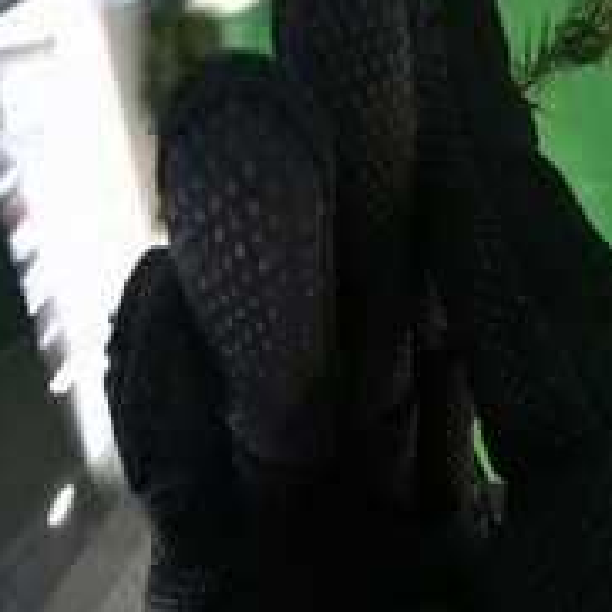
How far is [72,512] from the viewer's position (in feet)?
11.80

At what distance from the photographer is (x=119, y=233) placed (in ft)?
9.89

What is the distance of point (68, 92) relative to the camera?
2853 millimetres

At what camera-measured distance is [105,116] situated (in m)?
2.83

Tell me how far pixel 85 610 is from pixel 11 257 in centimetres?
283.5

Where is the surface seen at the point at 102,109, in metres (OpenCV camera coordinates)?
(-1.505, -0.821, 2.826)

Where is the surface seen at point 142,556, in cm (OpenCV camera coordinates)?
(-133.3, 115.3, 315.3)

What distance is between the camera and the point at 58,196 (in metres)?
3.10

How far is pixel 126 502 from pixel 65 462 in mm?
3015

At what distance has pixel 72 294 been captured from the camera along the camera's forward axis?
3274mm

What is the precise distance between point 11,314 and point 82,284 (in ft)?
9.13

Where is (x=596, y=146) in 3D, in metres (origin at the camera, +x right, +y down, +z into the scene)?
(0.823, -0.254, 1.038)

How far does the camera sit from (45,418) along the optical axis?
810 mm

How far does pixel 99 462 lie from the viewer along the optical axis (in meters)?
3.70

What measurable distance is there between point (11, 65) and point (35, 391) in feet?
8.18

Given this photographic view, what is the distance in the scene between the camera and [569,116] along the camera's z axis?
1.04 meters
